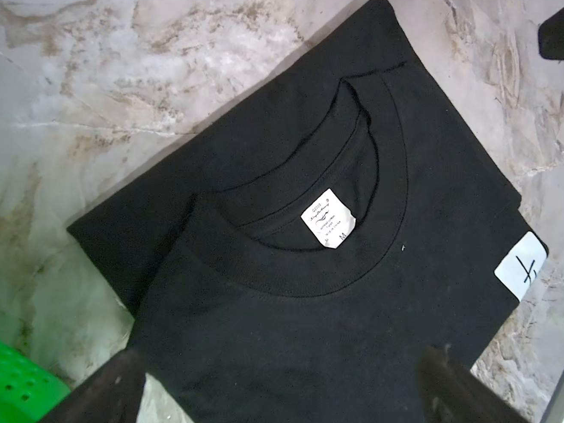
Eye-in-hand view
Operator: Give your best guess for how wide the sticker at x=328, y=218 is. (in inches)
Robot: Just about 1.2 in.
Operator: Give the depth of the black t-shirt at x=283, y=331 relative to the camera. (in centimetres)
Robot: About 17.5 cm.
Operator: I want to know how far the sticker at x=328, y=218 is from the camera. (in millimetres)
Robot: 195 mm.
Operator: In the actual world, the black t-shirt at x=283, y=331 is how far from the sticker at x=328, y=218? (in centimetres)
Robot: It comes to 7.3 cm.
